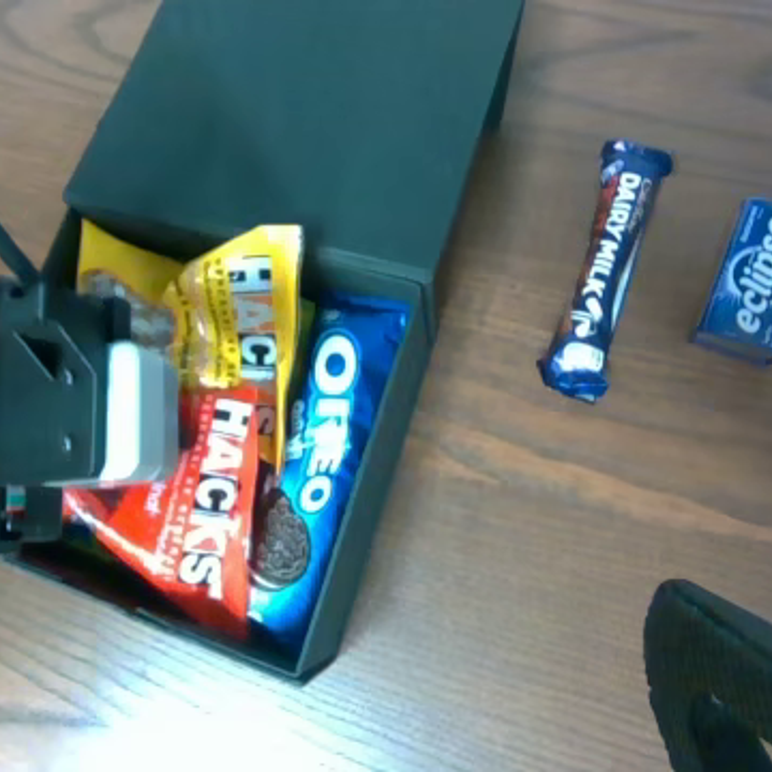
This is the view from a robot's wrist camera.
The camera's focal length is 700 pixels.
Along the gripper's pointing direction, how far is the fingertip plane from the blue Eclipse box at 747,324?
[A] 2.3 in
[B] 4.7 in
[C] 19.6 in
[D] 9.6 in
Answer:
D
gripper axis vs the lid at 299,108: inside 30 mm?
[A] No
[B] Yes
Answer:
A
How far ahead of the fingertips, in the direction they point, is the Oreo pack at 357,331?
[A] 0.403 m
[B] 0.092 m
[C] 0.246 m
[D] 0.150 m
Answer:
C
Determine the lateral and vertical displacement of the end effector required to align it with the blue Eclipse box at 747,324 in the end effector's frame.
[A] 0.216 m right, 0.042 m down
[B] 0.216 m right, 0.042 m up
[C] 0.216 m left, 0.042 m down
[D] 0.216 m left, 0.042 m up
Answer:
A
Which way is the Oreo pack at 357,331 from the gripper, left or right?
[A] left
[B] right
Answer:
B
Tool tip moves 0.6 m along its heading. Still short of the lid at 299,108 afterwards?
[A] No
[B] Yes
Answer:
A
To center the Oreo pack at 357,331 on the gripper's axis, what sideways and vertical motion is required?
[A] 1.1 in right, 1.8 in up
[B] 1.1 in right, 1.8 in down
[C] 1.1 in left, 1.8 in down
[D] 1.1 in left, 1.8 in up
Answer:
B
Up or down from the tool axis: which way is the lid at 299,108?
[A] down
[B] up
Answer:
B
